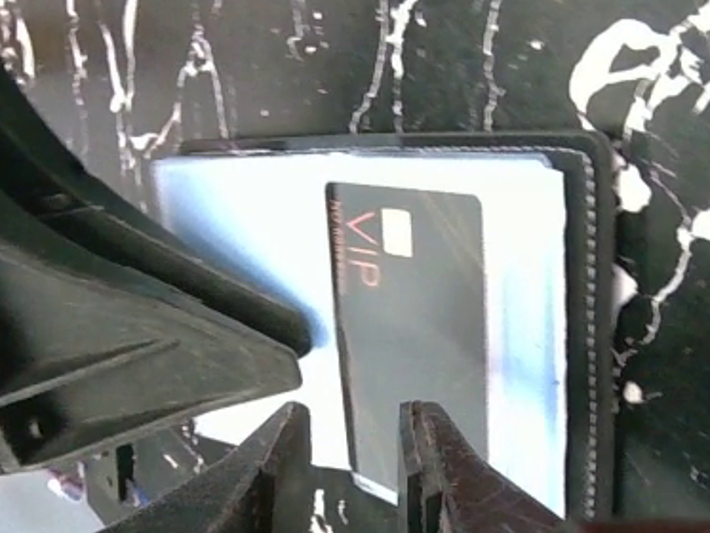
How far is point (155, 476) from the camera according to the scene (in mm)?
376

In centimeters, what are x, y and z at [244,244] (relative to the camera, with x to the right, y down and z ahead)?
(-3.3, -0.6, 23.1)

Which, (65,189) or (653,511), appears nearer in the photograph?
(653,511)

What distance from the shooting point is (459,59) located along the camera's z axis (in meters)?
0.171

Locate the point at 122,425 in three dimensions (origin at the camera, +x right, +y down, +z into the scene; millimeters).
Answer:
(-64, 44, 206)

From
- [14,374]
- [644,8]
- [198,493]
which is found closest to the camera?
[198,493]

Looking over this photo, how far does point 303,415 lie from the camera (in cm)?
14.0

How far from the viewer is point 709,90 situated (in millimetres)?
131

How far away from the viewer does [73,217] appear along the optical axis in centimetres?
20.6

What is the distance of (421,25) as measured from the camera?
7.00 inches

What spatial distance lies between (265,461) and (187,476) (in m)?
0.257

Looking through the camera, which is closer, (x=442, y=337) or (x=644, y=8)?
(x=644, y=8)

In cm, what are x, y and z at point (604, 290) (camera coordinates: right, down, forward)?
(5.1, 0.5, 15.1)

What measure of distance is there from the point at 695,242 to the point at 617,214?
0.055 ft

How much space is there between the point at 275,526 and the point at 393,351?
9.9cm

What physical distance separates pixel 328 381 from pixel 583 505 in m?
0.083

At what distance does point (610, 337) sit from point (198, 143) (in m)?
0.161

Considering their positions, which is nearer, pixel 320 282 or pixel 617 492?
pixel 617 492

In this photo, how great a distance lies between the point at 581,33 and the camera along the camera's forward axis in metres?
0.148

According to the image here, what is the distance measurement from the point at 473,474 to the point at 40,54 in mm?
312

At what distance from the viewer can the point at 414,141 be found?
0.184 m

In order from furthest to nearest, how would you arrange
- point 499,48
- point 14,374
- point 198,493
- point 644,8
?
1. point 14,374
2. point 499,48
3. point 644,8
4. point 198,493

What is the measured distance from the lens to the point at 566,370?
157 mm
